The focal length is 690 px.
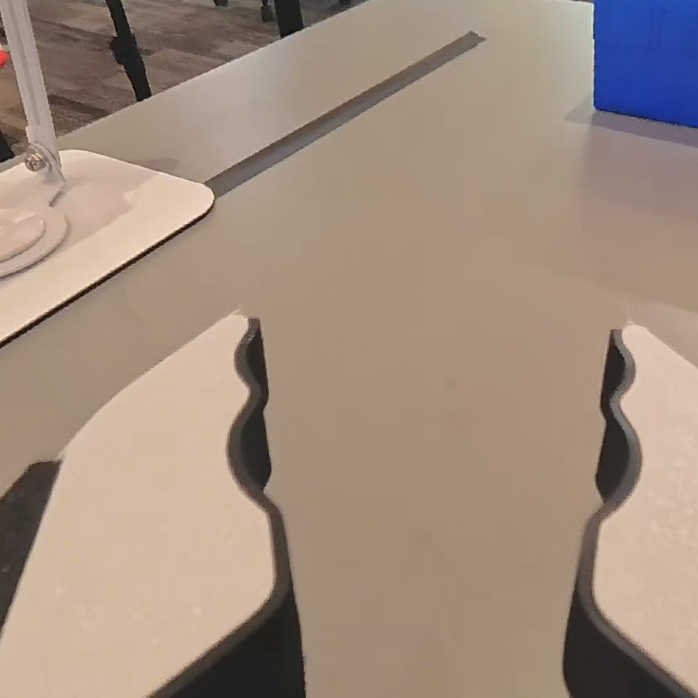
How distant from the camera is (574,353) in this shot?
311mm

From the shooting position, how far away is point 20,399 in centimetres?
33.8

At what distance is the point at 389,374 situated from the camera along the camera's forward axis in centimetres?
31.8

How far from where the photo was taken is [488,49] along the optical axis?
63.2 centimetres

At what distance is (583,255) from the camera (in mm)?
369

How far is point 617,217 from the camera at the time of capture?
1.295ft

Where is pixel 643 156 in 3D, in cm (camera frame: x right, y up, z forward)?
(20.0, 13.0, 44.9)

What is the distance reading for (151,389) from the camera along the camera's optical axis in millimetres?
107

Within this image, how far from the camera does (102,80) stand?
2902 millimetres

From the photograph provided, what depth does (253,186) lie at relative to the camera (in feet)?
1.561
